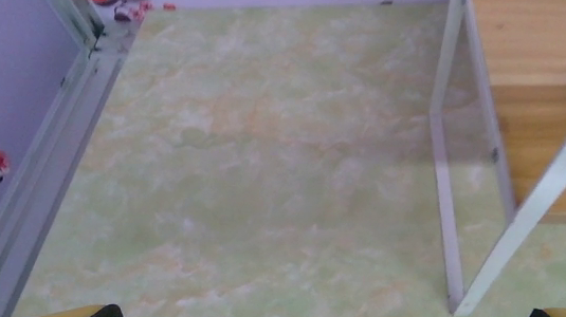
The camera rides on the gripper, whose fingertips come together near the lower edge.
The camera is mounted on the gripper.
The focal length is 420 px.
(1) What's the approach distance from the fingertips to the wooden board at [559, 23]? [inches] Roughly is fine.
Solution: 8
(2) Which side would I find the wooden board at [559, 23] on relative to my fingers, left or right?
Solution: right
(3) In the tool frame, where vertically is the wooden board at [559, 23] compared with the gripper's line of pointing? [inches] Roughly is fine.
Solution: 1 up
